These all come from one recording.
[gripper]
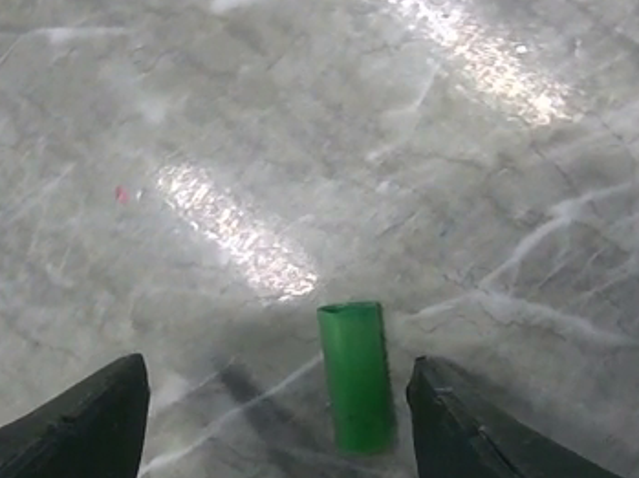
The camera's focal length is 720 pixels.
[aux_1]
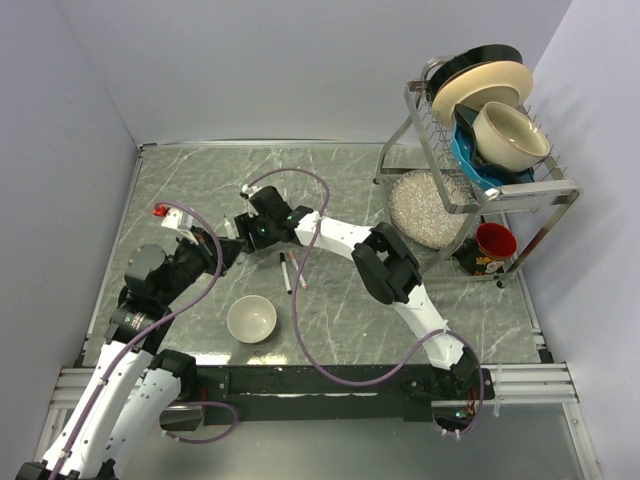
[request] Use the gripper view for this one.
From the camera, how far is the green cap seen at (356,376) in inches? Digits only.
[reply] 6.0
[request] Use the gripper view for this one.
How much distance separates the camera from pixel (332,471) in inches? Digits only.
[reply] 6.3
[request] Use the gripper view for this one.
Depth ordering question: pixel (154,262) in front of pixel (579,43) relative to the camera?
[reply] No.
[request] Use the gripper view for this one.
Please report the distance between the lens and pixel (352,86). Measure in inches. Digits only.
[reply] 6.0
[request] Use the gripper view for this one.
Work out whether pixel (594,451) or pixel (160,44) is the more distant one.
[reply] pixel (160,44)
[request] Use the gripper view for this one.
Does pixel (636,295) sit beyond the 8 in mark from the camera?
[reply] No.
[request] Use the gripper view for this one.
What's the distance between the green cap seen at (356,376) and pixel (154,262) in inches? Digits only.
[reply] 2.2
